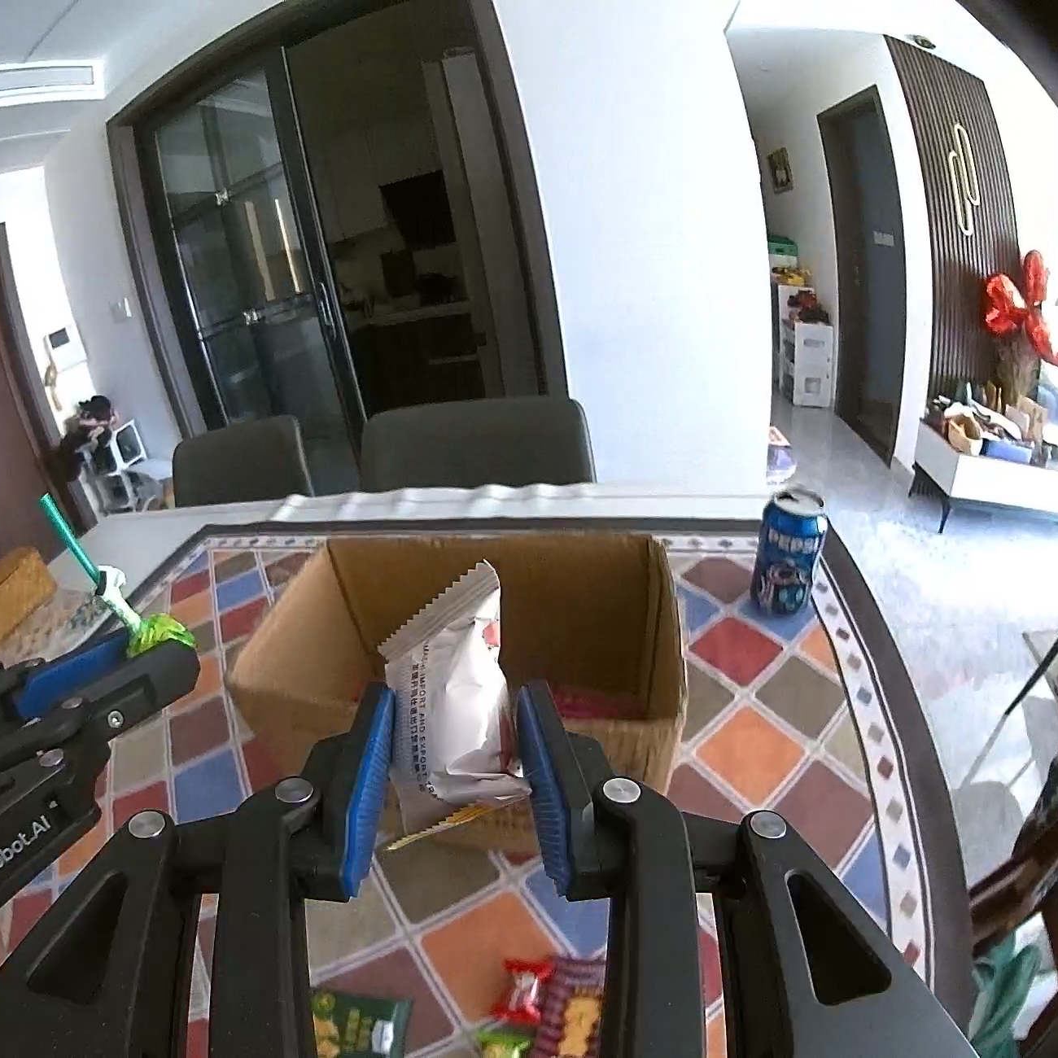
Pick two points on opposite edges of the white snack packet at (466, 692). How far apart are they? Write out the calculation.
Real size: about 2.5 cm
Edge pixels: (397, 702), (506, 687)
Apparent size = sqrt((506 - 397)^2 + (702 - 687)^2) = 110 px
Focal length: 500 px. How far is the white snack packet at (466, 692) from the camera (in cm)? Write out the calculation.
Depth = focal length * real size / apparent size = 500 * 2.5 / 110 = 11.4 cm
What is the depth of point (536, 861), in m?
0.274
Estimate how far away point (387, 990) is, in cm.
21.1
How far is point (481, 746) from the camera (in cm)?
10.2
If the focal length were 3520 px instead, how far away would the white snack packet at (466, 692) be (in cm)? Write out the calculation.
Depth = focal length * real size / apparent size = 3520 * 2.5 / 110 = 80.0 cm
